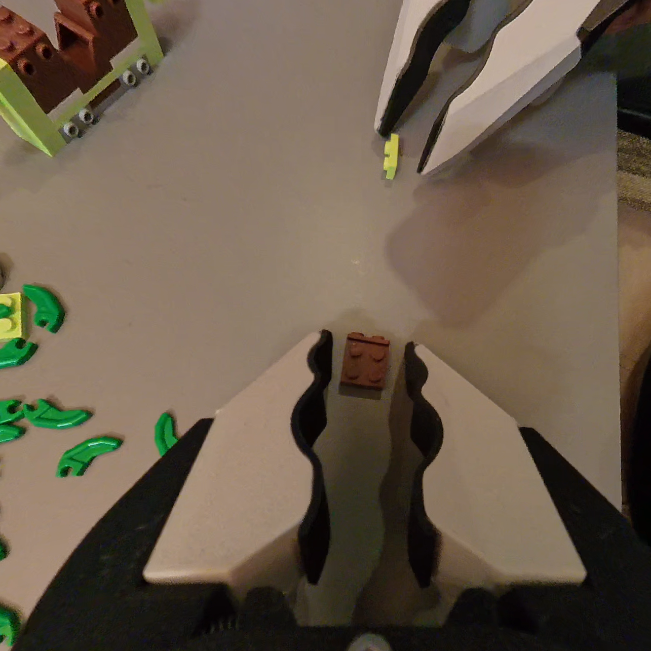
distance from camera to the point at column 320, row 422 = 4 inches
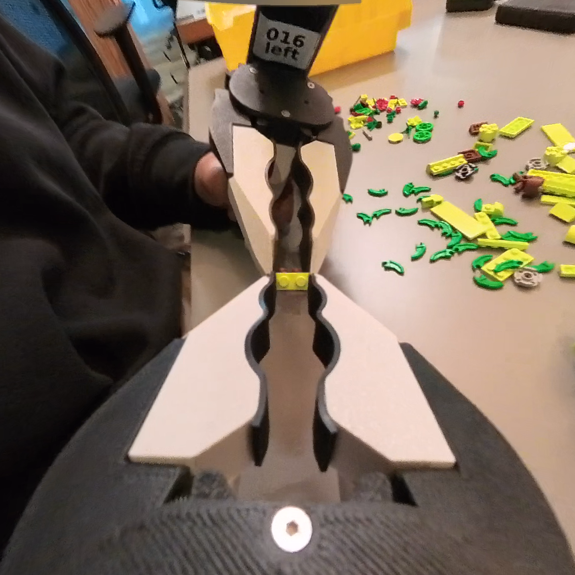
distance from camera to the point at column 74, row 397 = 7 inches
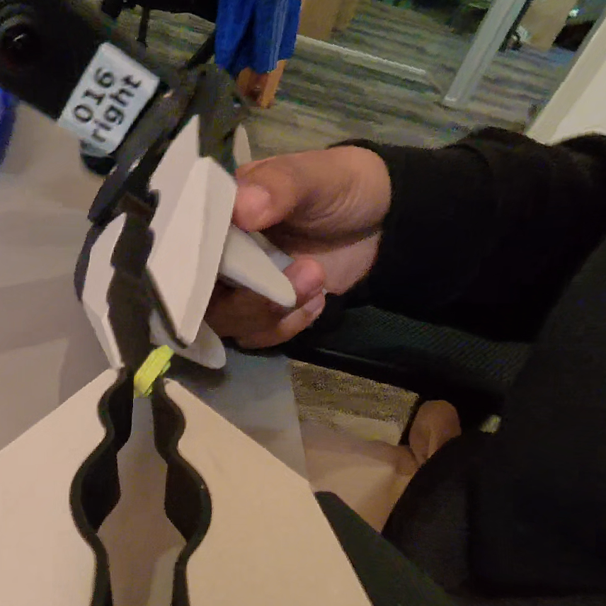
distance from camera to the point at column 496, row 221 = 12 inches
